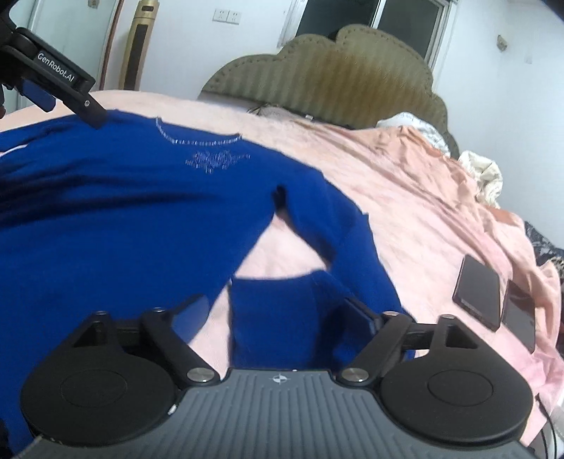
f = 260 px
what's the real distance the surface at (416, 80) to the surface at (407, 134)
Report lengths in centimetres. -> About 115.9 cm apart.
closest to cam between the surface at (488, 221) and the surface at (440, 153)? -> The surface at (488, 221) is in front.
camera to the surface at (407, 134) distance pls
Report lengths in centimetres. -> About 79.5 cm.
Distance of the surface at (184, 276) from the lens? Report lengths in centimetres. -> I'd say 16.9 cm.
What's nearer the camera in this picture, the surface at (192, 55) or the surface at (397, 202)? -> Closer: the surface at (397, 202)
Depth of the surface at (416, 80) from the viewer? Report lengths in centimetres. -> It's about 146.7 cm away.
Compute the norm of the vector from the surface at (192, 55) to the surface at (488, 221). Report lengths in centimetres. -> Somewhere around 168.4 cm.
